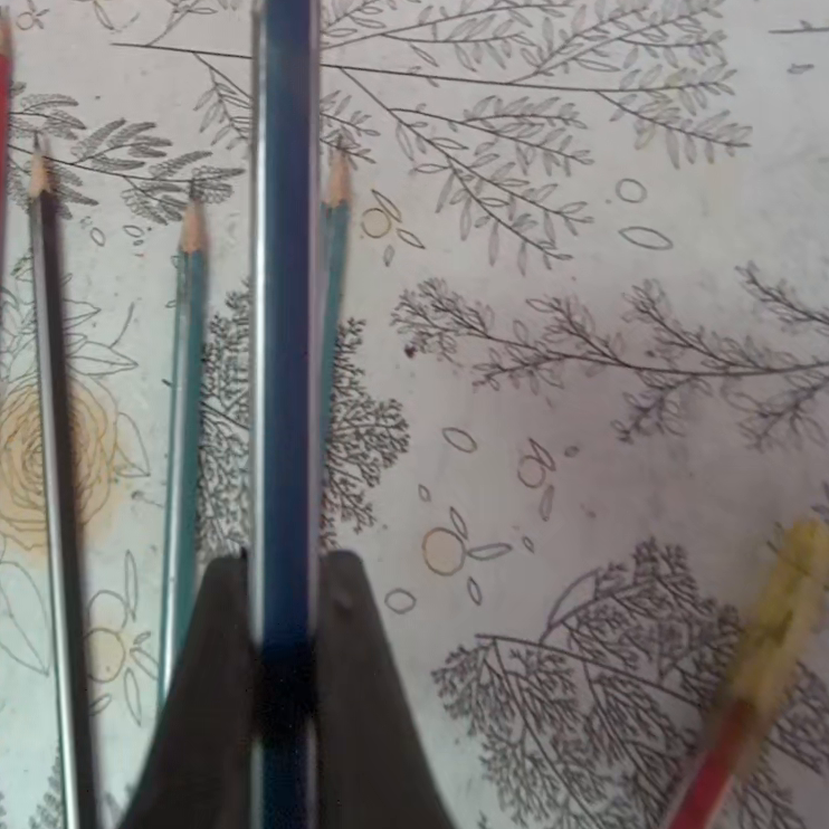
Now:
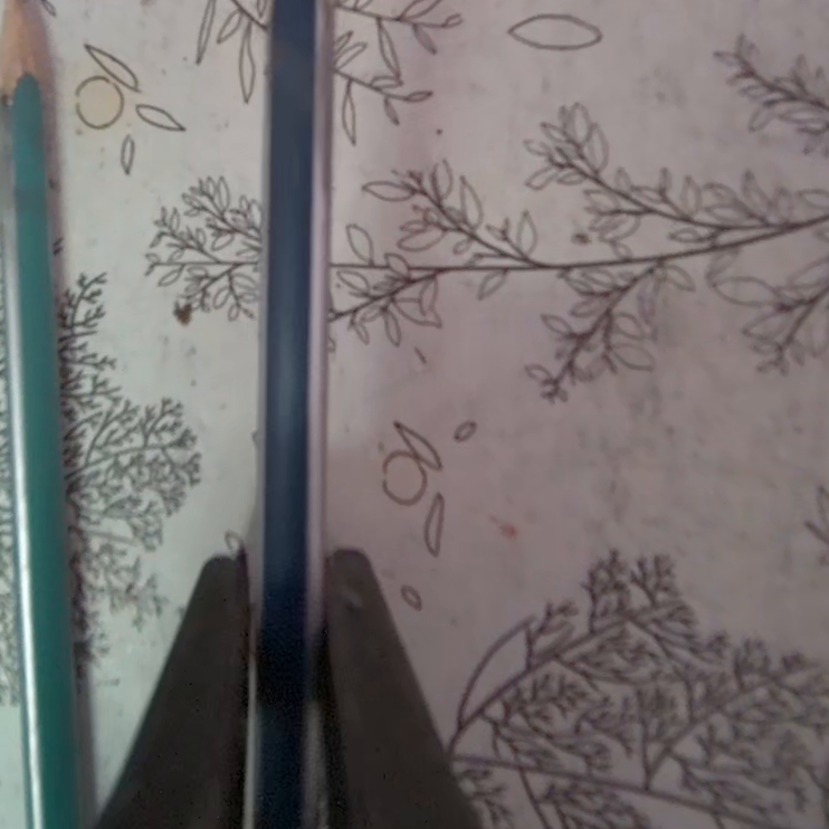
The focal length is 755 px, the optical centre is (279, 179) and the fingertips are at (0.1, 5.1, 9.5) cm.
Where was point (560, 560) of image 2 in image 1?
[620, 537]
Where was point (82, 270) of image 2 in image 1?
[351, 315]
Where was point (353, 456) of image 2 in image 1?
[502, 453]
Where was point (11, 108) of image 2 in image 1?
[332, 215]
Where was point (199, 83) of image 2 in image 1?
[436, 224]
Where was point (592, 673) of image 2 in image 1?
[632, 608]
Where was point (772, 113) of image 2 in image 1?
[765, 306]
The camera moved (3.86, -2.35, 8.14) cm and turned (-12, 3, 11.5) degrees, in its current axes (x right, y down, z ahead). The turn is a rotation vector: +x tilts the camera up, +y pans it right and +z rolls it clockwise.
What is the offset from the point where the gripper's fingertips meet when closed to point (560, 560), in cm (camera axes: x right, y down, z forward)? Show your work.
Same point in image 1: (620, 537)
Lens distortion: small
Corrected for the turn = (620, 537) rotated by (12, -3, -11.5) degrees = (598, 291)
Parallax in y = 291 - 560 = -269 px
Pixels from centre = 291 - 179 = 112 px
Depth = (focal length * move down - pixels from centre * move ahead) / parallax = (755 * (-2.35) - 112 * 8.14) / (-269) = (-1774.25 - 911.68) / (-269) = -2685.93 / (-269) = 10.0 cm
Right of the camera ~ 3.7 cm
Down from the camera ~ 4.7 cm
Offset = (right, down, depth) - fingertips = (3.7, 4.7, 10.0) - (0.1, 5.1, 9.5) = (3.6, -0.4, 0.5) cm
Between the fingers? maybe
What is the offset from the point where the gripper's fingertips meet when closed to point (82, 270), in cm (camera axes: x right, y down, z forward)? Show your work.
Same point in image 1: (351, 315)
Lens distortion: small
Corrected for the turn = (351, 315) rotated by (12, -3, -11.5) degrees = (320, 143)
Parallax in x = 320 - 82 = 238 px
Pixels from centre = 320 - 279 = 41 px
Depth = (focal length * move right - pixels from centre * move ahead) / parallax = (755 * 3.86 - 41 * 8.14) / 238 = (2914.3 - 333.74) / 238 = 2580.56 / 238 = 10.8 cm
Right of the camera = (x - centre x) * depth / focal length = (82 - 279) * 10.8 / 755 = -2.8 cm
Down from the camera = (y - centre y) * depth / focal length = (270 - 179) * 10.8 / 755 = 1.3 cm
Offset = (right, down, depth) - fingertips = (-2.8, 1.3, 10.8) - (0.1, 5.1, 9.5) = (-2.9, -3.8, 1.3) cm
Between the fingers? no
